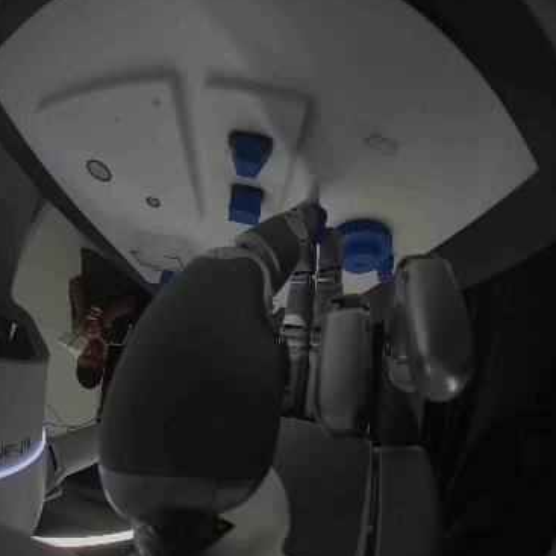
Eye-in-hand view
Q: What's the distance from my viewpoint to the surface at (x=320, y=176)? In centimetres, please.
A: Around 13.5 cm.
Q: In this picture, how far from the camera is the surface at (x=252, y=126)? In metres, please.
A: Around 0.099 m.
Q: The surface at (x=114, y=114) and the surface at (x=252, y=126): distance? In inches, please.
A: Around 3.3 in.
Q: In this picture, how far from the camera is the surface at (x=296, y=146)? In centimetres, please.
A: Around 10.8 cm.
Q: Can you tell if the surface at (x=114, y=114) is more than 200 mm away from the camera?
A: Nope.
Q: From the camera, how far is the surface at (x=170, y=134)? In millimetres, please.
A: Around 100 mm.
